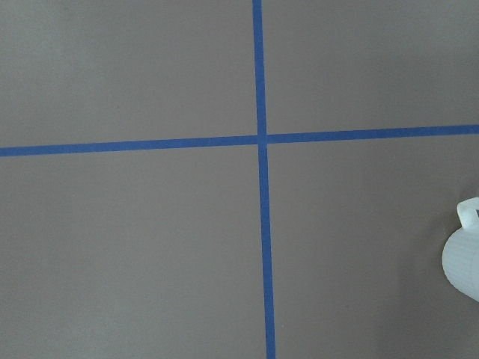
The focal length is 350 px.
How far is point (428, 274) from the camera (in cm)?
37.0
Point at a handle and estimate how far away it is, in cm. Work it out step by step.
Pixel: (468, 209)
Edges: (468, 200), (468, 229)
Span in pixels = 229 − 200 = 29 px
Physical span ≈ 3.0 cm
Distance = focal length × physical span / span in pixels = 350 × 3.0 / 29 = 36.2 cm
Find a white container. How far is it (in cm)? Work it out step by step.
Pixel: (461, 248)
Edges: (460, 203), (460, 291)
Span in pixels = 291 − 203 = 88 px
Physical span ≈ 8.8 cm
Distance = focal length × physical span / span in pixels = 350 × 8.8 / 88 = 35.0 cm
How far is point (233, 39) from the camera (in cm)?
38.2
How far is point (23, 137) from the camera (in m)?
0.390
